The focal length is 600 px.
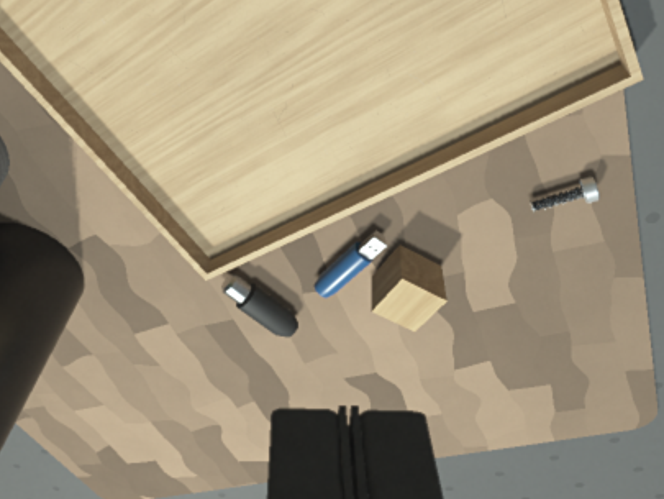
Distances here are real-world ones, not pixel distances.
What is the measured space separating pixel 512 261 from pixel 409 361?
3.65 inches

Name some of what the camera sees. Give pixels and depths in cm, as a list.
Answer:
- cube (407, 289): 29.7 cm
- plug (350, 265): 30.7 cm
- bolt (569, 196): 28.2 cm
- tray (292, 77): 25.5 cm

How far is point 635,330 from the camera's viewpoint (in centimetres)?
34.4

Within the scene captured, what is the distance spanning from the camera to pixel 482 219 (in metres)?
0.30

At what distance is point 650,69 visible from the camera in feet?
0.83

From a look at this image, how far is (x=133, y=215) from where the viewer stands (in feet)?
1.01

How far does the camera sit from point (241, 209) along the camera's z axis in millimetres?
299

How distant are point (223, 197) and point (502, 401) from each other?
222mm

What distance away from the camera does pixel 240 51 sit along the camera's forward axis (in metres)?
0.25

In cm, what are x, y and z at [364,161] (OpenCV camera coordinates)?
(1.5, -4.0, 28.0)

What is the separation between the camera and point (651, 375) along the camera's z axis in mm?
366

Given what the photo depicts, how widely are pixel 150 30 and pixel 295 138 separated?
77 millimetres

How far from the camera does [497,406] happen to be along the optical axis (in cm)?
39.2

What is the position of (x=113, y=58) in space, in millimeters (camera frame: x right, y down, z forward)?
(-93, -82, 252)
